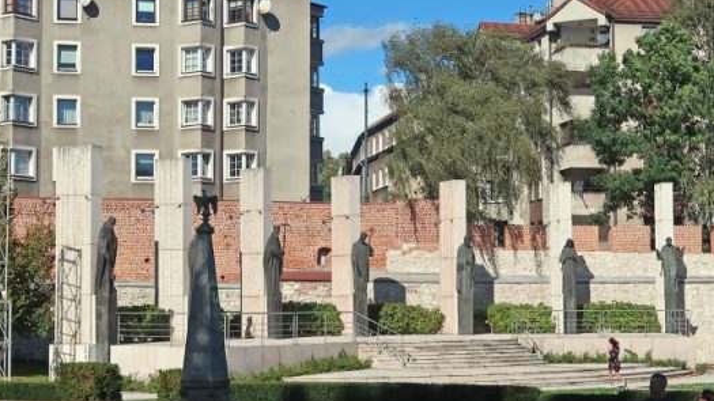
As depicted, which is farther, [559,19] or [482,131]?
[559,19]

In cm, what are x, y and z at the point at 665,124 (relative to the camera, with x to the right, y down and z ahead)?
(1240, -307, 5532)

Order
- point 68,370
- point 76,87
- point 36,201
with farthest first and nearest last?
point 76,87
point 36,201
point 68,370

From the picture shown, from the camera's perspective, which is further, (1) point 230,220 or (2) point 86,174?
(1) point 230,220

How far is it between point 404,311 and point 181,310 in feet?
28.9

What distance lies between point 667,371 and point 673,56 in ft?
56.5

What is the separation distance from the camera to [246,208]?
136 feet

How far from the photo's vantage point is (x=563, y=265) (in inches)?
1844

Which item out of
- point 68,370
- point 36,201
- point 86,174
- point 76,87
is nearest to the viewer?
point 68,370

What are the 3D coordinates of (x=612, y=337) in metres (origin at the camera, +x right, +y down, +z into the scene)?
(7.51, 4.03, 40.35)

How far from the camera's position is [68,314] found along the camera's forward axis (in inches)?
1525

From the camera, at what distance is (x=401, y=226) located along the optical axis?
51928 mm

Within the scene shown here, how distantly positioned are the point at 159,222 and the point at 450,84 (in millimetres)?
17003

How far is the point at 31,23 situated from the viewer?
6249cm

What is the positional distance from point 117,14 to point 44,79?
4469 mm

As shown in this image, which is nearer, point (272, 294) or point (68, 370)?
point (68, 370)

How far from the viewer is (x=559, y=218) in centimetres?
4813

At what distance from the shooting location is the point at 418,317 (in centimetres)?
4555

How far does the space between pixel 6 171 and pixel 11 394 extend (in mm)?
19478

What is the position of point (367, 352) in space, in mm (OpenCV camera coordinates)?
(304, 4243, 38624)

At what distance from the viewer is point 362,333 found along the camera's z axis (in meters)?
42.5

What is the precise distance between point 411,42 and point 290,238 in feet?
40.0

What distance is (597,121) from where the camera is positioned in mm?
58251
